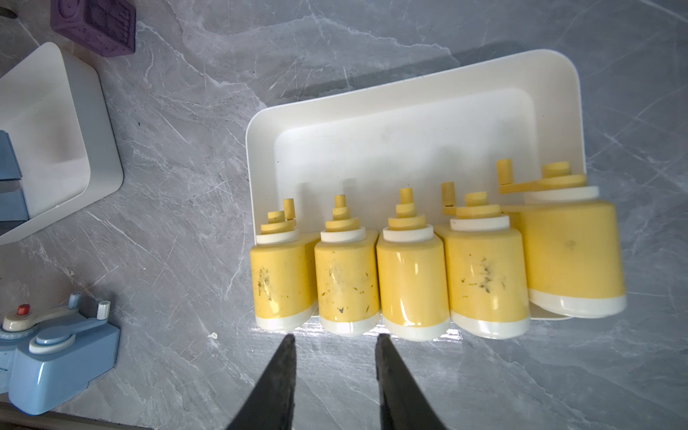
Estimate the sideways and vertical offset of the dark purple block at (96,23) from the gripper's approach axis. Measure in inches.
You'd move 11.2 in left and 5.7 in up.
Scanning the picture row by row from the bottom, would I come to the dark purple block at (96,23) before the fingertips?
No.
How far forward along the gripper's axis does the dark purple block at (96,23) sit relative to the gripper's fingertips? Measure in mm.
Estimated 279 mm.
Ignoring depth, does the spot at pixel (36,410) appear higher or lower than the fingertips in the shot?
In the shot, the spot at pixel (36,410) appears lower than the fingertips.
